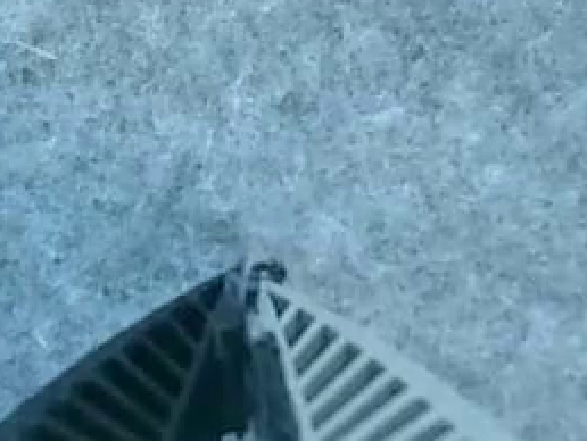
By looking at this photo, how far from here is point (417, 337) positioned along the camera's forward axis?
0.129m

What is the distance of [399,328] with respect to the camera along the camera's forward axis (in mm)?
129

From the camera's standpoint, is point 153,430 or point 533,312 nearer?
point 153,430

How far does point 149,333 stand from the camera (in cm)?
11.7

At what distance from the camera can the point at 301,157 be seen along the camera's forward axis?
131mm

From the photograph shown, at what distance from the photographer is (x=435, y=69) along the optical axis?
5.10 inches

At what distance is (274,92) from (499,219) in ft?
0.107

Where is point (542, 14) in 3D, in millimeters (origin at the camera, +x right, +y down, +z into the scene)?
(31, -26, 129)

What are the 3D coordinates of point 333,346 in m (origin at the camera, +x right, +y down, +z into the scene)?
(0.004, 0.013, 0.110)

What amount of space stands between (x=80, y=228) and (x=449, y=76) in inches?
2.02

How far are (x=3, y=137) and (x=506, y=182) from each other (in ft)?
0.214

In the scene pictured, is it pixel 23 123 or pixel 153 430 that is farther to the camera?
pixel 23 123

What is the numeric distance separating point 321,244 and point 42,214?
0.037m

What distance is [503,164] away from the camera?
12.9 centimetres

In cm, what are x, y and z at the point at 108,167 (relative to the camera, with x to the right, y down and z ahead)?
(-2.4, -0.7, 13.3)

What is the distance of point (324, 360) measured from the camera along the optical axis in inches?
4.25

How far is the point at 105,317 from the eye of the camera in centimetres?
13.3

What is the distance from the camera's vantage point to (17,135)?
0.134 m

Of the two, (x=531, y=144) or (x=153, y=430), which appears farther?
(x=531, y=144)
